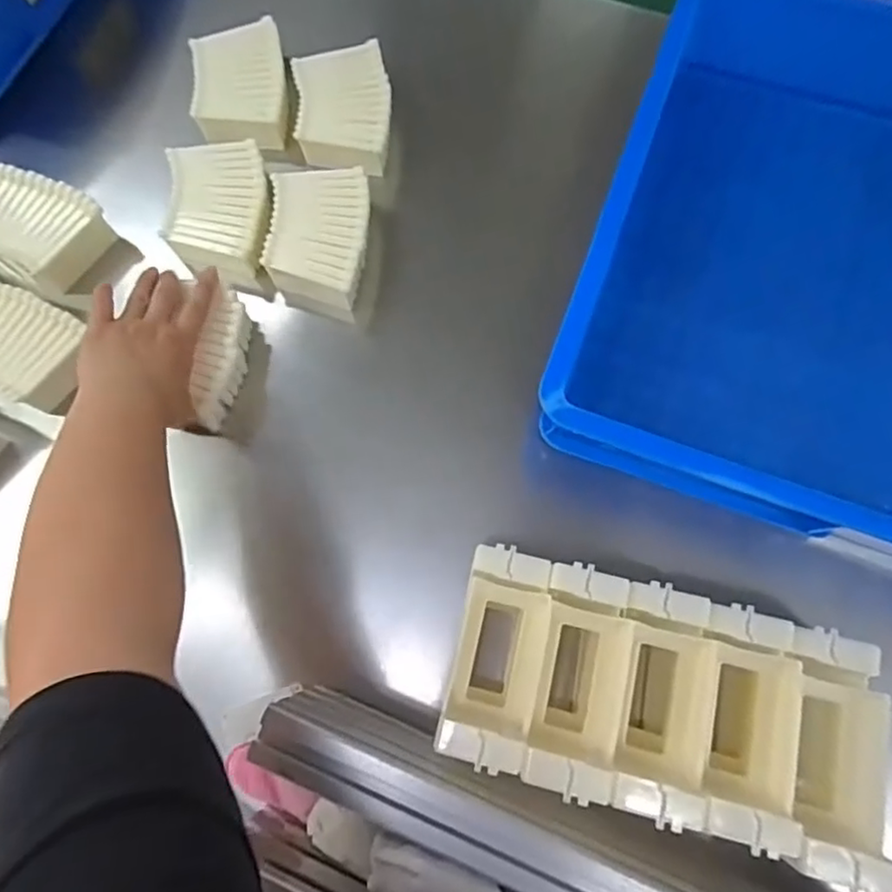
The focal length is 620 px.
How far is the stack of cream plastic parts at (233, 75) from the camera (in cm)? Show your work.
Edge pixels: (265, 15), (265, 151)
Actual size ≈ 12.4 cm
Size in pixels = 151 - 15 = 136 px
Distance from the camera = focal length × actual size / size in pixels = 620 × 12.4 / 136 = 56.5 cm
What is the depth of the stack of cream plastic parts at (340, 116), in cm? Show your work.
Edge pixels: (373, 38), (374, 177)
Actual size ≈ 12.4 cm
Size in pixels = √((374 - 373)² + (177 - 38)²) = 139 px
Distance from the camera = focal length × actual size / size in pixels = 620 × 12.4 / 139 = 55.3 cm
